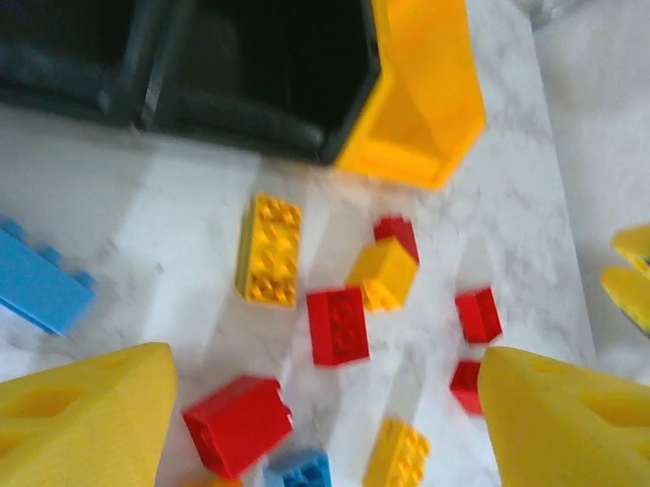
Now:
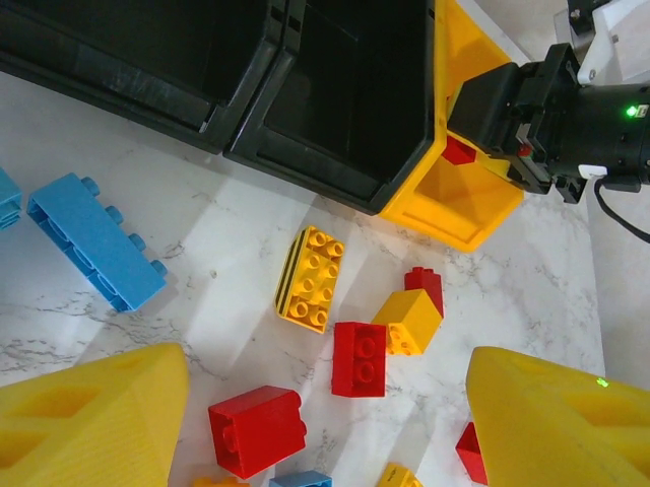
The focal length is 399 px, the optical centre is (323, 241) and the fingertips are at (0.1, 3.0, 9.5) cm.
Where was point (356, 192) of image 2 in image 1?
[304, 144]
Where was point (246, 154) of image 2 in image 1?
[162, 121]
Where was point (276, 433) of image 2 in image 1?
[259, 424]
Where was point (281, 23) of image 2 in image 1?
out of view
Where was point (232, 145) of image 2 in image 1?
[141, 113]
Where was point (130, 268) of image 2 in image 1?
[47, 289]
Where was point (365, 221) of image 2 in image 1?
[320, 176]
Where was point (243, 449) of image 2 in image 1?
[224, 450]
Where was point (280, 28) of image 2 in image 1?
out of view
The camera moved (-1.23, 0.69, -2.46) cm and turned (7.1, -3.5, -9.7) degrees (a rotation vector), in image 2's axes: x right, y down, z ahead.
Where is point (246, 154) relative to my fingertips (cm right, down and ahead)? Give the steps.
Match in image 1: (162, 121)
Lens distortion: small
Without the rotation = (162, 121) rotated by (-7.1, 3.5, 9.7) degrees = (211, 153)
Shift in x = 211 - 246 = -35 px
Pixels from centre = 211 - 323 = -112 px
Depth = (focal length * move right - pixels from centre * move ahead) / shift = (399 * (-1.23) - (-112) * (-2.46)) / (-35) = (-490.77 - 275.52) / (-35) = -766.29 / (-35) = 21.9 cm
Right of the camera = (x - centre x) * depth / focal length = (246 - 323) * 21.9 / 399 = -4.2 cm
Down from the camera = (y - centre y) * depth / focal length = (154 - 241) * 21.9 / 399 = -4.8 cm
From the fingertips = (right, down, depth) - fingertips = (-4.2, -4.8, 21.9) - (0.1, 3.0, 9.5) = (-4.3, -7.8, 12.4) cm
Would closing now pinch that exact spot? no
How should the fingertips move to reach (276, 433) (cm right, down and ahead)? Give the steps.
Match in image 1: (259, 424)
Lens distortion: small
Without the rotation = (259, 424) rotated by (-7.1, 3.5, 9.7) degrees = (245, 473)
Shift in y = 473 - 433 = 40 px
Pixels from centre = 473 - 241 = 232 px
Depth = (focal length * move down - pixels from centre * move ahead) / shift = (399 * 0.69 - 232 * (-2.46)) / 40 = (275.31 - (-570.72)) / 40 = 846.03 / 40 = 21.2 cm
Right of the camera = (x - centre x) * depth / focal length = (276 - 323) * 21.2 / 399 = -2.5 cm
Down from the camera = (y - centre y) * depth / focal length = (433 - 241) * 21.2 / 399 = 10.2 cm
From the fingertips = (right, down, depth) - fingertips = (-2.5, 10.2, 21.2) - (0.1, 3.0, 9.5) = (-2.6, 7.2, 11.7) cm
Would closing now pinch that exact spot? no
